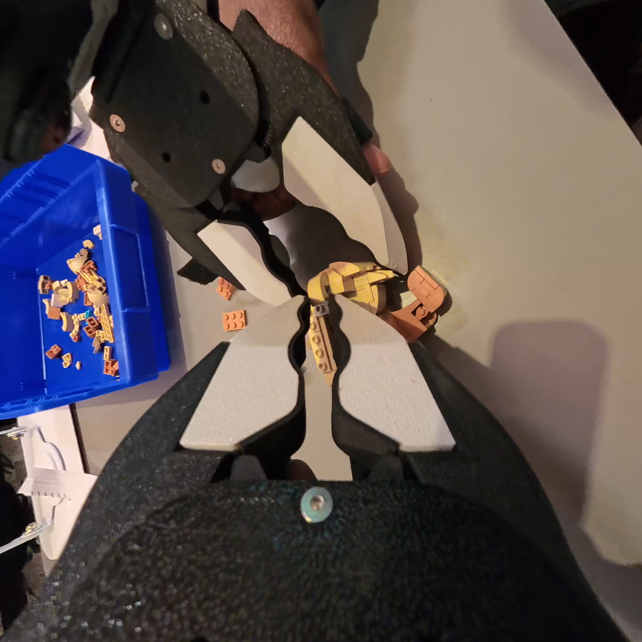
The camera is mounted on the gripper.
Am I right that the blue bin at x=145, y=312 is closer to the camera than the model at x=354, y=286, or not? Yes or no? no
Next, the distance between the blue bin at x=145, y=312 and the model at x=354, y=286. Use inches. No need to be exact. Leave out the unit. 8
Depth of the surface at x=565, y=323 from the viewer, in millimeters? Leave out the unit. 143
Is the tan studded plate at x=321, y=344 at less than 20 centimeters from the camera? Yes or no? yes
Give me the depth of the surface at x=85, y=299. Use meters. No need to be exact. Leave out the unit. 0.33
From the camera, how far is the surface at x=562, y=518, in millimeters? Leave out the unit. 144
